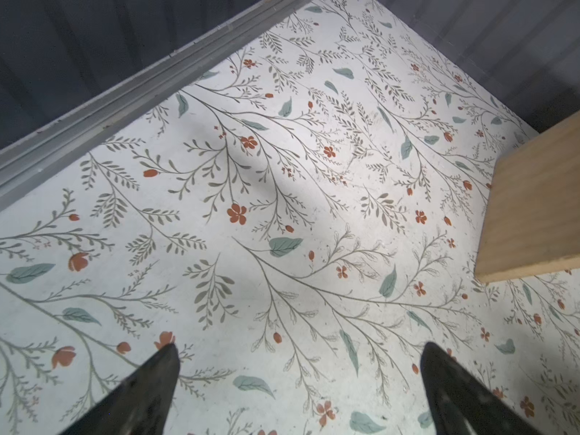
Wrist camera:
Looking through the camera, the spot at pixel (238, 408) is about 17.3cm away.
From the camera's viewpoint, the farther of the spot at pixel (157, 375) and the spot at pixel (12, 410) is the spot at pixel (12, 410).
The z-distance from the camera to the spot at pixel (300, 100) is 29.3cm.
In camera coordinates, the spot at pixel (568, 159) has a depth of 24.2cm.
The spot at pixel (494, 280) sits 25.2cm from the camera.
